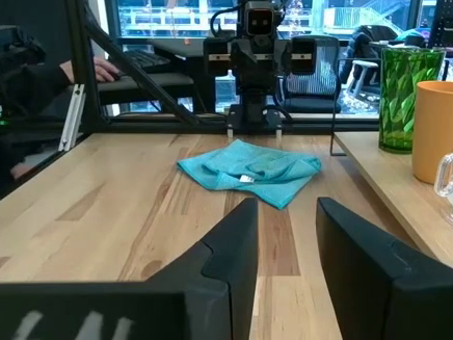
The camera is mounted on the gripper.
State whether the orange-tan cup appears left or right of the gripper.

right

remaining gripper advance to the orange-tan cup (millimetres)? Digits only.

292

